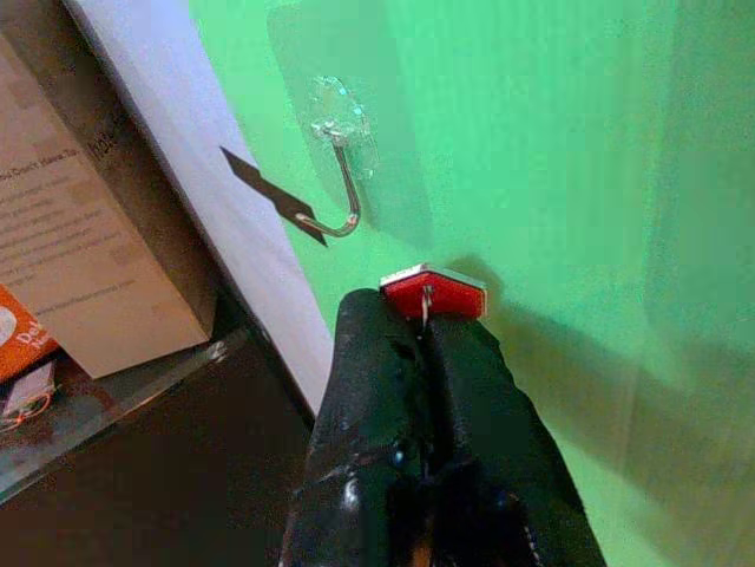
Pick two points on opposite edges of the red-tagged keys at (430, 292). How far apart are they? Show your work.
Real span ~ 2.1 cm
Endpoints: (383, 292), (485, 292)
Span in pixels = 485 - 383 = 102 px
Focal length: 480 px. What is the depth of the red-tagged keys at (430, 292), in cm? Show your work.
Distance = focal length * real span / span in pixels = 480 * 2.1 / 102 = 9.9 cm
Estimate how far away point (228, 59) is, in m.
0.17
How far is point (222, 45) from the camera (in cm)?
16.3
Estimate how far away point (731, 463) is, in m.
0.07
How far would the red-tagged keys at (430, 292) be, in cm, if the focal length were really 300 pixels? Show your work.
Distance = focal length * real span / span in pixels = 300 * 2.1 / 102 = 6.2 cm
